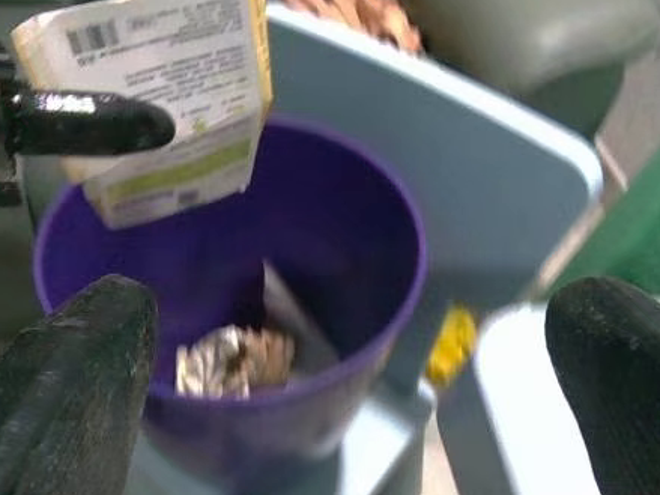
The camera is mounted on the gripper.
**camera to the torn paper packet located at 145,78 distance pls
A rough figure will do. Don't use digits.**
thirty-two centimetres

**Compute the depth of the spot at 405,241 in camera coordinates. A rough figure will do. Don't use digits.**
forty-nine centimetres

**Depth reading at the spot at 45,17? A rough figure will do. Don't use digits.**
twenty-eight centimetres

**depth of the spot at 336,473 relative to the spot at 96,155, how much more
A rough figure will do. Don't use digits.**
thirty-one centimetres

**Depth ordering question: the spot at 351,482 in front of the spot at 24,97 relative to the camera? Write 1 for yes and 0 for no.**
0

